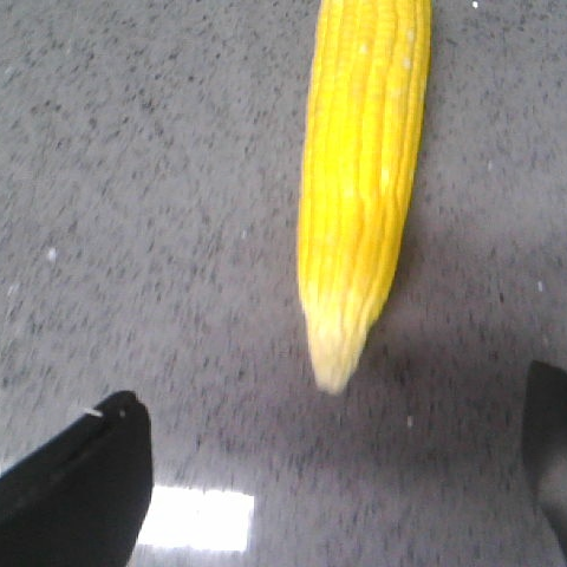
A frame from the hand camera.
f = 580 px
**What lateral offset do the fingertips have to make up to be aligned with the corn at 370,71? Use mm.**
Right 12 mm.

**How far must you still advance to be level with the corn at 370,71?
1) 37 mm 2) 152 mm 3) 309 mm 4) 75 mm**
2

**Give the up/down error between the gripper's forward axis and the corn at 370,71, measured in the wrist camera view.
1) down 63 mm 2) up 63 mm**
2

